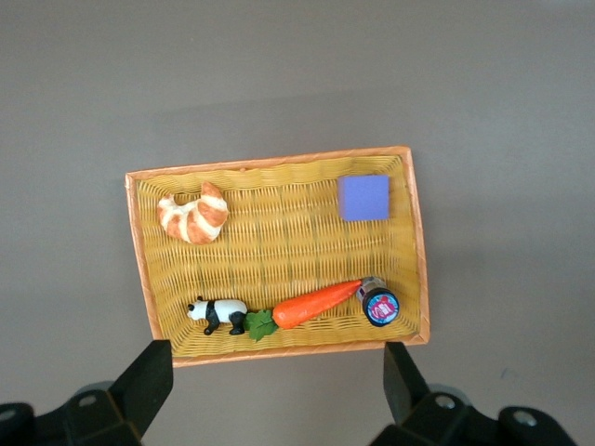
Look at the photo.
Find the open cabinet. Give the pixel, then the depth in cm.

I can't tell, because I don't see any open cabinet.

How much distance separates the camera from the spot at pixel [432, 365]? Reply in plain English.

The camera is separated from the spot at pixel [432, 365] by 58.6 cm.

Find the distance between the tray basket located at [279, 160] and the camera. Reply in plain English.

From where the picture was taken, the tray basket located at [279, 160] is about 49.1 cm away.

